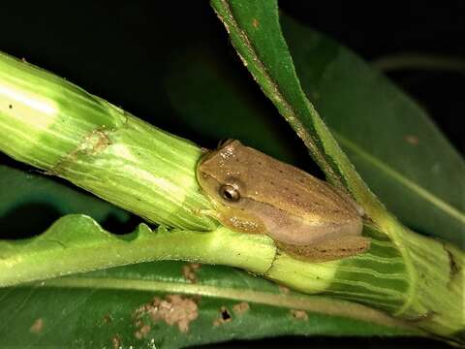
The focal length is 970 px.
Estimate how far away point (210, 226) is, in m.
0.117
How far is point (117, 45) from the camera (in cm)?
18.4
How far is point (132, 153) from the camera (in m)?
0.111
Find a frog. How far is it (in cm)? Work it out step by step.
Position in the image: (281, 204)
Edge pixels: (198, 163), (368, 246)
Span in the image = sqrt((368 - 198)^2 + (246 - 163)^2) = 189 px
True span ≈ 2.4 cm
Depth = focal length * true span / span in the image = 970 * 2.4 / 189 = 12.3 cm
